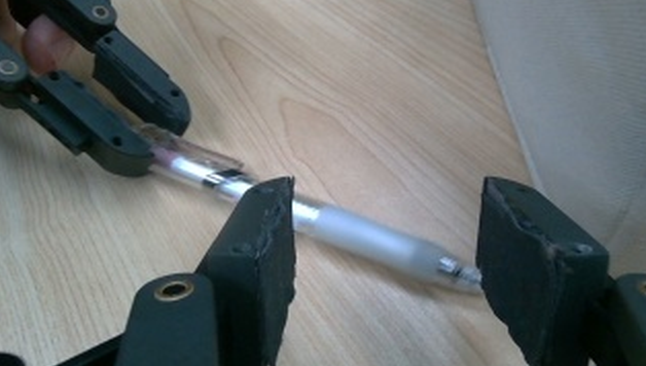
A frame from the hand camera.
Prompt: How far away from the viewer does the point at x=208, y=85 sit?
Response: 7.8 in

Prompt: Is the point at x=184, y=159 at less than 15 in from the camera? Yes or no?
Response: yes

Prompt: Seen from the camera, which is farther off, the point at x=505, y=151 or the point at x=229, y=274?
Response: the point at x=505, y=151

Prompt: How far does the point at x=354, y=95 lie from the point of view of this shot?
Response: 7.2 in

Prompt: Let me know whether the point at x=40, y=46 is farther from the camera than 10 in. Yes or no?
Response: no

